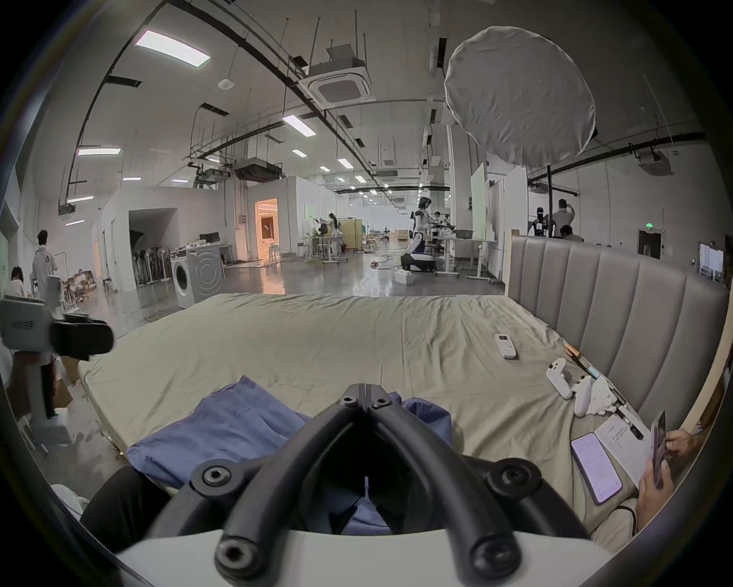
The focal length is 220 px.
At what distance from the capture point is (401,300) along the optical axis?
109.5cm

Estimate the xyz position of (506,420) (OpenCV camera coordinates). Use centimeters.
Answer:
(28.0, 25.3, 32.8)

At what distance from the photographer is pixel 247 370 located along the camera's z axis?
0.531 metres

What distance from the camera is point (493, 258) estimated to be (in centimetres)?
349.9

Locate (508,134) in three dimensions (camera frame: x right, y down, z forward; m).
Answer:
(0.773, -0.869, 0.801)

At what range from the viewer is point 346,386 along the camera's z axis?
48.4 cm

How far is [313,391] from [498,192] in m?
3.902

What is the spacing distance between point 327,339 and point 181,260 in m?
2.644

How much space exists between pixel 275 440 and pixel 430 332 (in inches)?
23.20

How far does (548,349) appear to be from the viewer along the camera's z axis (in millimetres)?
525

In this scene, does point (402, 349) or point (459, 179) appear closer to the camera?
point (402, 349)

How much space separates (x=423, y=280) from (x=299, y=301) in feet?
8.711

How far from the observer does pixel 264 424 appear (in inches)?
13.68

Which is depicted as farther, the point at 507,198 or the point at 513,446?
the point at 507,198

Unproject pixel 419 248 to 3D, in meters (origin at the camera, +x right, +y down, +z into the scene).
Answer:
(1.051, -0.898, 4.175)

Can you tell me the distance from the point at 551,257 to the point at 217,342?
1.311m

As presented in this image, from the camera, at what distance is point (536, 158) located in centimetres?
78.9

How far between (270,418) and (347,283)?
10.229ft

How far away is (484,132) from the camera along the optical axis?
0.888 m

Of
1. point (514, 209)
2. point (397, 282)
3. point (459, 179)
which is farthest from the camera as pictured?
point (459, 179)

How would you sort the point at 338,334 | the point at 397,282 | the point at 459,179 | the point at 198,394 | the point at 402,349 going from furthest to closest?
the point at 459,179 → the point at 397,282 → the point at 338,334 → the point at 402,349 → the point at 198,394

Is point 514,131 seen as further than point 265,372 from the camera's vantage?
Yes

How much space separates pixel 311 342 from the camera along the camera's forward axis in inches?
27.29
